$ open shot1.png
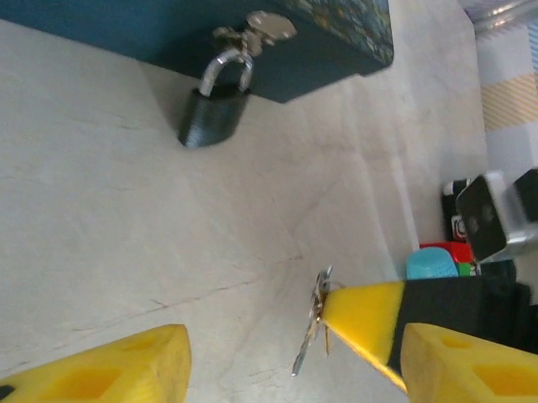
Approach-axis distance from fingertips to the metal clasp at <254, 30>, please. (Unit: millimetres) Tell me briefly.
97 millimeters or so.
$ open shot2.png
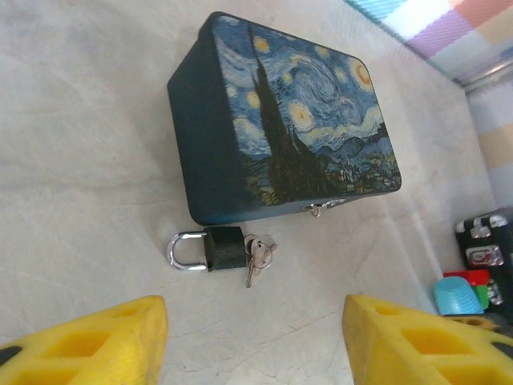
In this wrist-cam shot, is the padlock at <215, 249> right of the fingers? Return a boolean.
false
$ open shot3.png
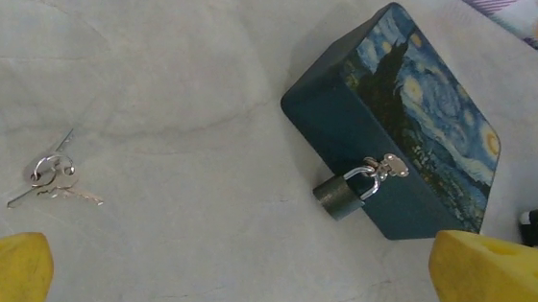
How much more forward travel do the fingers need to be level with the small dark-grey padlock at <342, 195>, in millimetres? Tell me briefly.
Approx. 166 millimeters.
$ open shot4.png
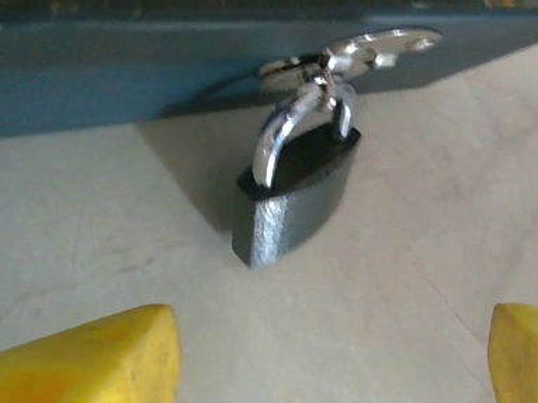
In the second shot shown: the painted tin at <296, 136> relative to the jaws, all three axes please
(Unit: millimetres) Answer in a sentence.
Go 29 millimeters right, 14 millimeters up and 137 millimeters forward.
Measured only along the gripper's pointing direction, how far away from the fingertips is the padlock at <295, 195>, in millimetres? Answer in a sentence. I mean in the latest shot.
It's 30 millimeters.
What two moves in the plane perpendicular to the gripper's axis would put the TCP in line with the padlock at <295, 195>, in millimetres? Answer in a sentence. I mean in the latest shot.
It needs 8 millimeters left and 9 millimeters up.
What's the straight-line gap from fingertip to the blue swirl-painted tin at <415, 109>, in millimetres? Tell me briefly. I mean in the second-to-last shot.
Approximately 249 millimeters.
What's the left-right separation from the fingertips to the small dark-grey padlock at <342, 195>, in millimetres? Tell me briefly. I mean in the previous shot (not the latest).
82 millimeters right or so.
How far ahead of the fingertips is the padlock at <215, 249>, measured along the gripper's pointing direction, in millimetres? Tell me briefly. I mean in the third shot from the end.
About 113 millimeters along the axis.
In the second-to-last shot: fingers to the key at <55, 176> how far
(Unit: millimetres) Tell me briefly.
Approximately 163 millimeters.
